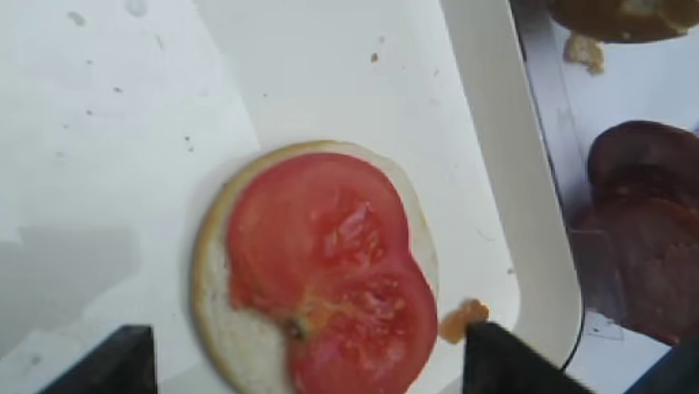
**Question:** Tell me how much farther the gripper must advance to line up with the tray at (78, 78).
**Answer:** 0.083 meters.

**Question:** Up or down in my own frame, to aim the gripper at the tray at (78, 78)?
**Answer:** Up.

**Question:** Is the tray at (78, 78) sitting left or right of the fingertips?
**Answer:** Left.

